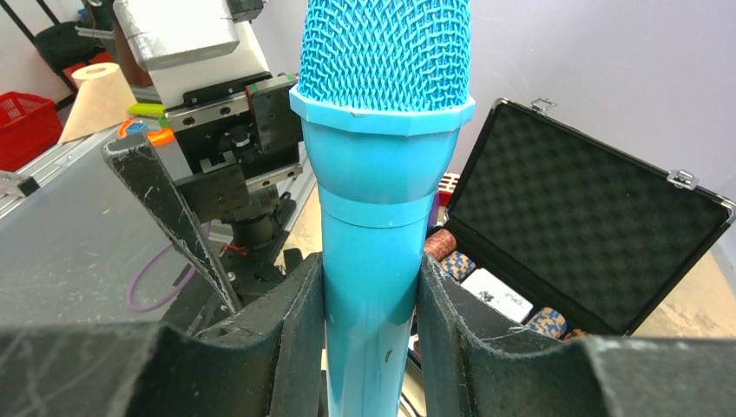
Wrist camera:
Point (490, 289) is less than 700 mm from camera, true? Answer: Yes
Of point (57, 255) and point (360, 218), which has the smaller depth? Reply in plain English. Answer: Point (360, 218) is closer to the camera.
Estimate the distance from the camera to point (70, 291). Reply in plain English. Answer: The camera is 550 mm from point (70, 291).
